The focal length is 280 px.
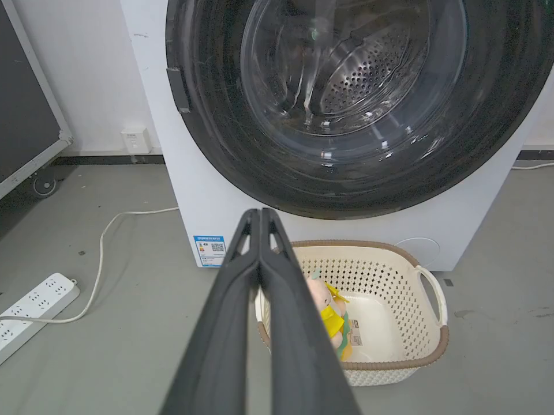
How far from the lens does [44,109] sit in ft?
2.998

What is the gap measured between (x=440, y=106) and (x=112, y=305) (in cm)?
78.4

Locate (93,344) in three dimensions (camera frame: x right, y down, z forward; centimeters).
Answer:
(-39.5, 29.8, 58.8)

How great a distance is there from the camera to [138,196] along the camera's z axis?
3.257 ft

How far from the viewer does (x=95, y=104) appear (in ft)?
3.295

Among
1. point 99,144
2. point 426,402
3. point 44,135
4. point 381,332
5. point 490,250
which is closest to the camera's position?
point 426,402

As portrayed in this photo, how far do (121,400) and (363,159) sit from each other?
62.0 centimetres

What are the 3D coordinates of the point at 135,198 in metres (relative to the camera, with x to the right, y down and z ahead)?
(-0.510, -0.031, 0.988)

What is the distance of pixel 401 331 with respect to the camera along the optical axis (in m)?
0.562

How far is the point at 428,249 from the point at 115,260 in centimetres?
79.6

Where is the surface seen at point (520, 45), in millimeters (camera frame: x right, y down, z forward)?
(297, -198, 331)

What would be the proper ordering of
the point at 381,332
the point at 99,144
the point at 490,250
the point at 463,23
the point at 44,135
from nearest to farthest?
the point at 463,23
the point at 381,332
the point at 490,250
the point at 44,135
the point at 99,144

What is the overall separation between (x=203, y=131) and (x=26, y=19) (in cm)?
93.4

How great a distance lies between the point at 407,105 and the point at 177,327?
628 mm

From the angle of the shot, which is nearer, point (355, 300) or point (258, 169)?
point (258, 169)

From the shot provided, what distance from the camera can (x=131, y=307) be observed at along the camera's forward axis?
0.654 metres

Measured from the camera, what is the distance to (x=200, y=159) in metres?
0.493

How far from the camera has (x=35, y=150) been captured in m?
0.892

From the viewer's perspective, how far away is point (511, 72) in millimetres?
350

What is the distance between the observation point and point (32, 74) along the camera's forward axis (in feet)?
2.787

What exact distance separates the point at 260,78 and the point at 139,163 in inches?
36.86

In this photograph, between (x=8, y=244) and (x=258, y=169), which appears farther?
(x=8, y=244)
